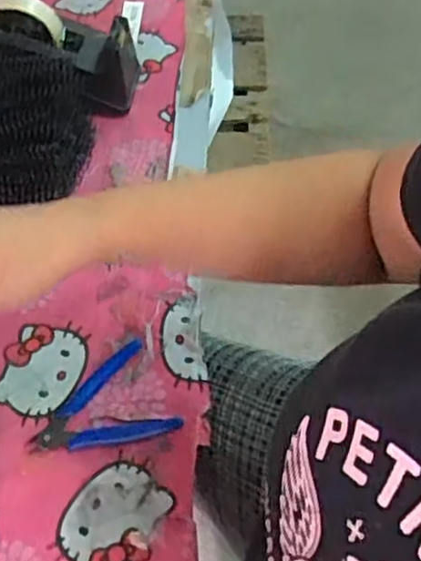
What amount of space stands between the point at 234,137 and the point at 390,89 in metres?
0.726

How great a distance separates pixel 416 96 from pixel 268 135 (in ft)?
2.209

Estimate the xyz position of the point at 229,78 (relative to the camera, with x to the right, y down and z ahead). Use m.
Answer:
(0.036, -0.385, 1.272)

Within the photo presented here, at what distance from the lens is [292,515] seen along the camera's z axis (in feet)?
1.081

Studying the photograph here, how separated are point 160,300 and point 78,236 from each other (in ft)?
0.788

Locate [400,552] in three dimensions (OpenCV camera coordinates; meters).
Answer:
(0.071, 0.101, 0.278)

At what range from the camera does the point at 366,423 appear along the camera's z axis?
0.303 m

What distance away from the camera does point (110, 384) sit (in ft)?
1.974

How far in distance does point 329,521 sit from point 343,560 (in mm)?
17

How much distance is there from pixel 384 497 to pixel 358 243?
0.672 feet

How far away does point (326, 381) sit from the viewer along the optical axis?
342 millimetres

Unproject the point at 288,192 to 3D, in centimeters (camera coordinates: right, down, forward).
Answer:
(5.1, -5.9, 45.2)

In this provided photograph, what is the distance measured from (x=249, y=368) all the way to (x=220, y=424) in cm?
6.1

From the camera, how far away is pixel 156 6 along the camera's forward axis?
0.820m

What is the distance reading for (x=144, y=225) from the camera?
421 mm

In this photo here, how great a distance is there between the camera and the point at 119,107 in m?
0.736

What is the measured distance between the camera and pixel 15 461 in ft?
1.862

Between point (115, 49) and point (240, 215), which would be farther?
point (115, 49)

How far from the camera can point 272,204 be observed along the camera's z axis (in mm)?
449
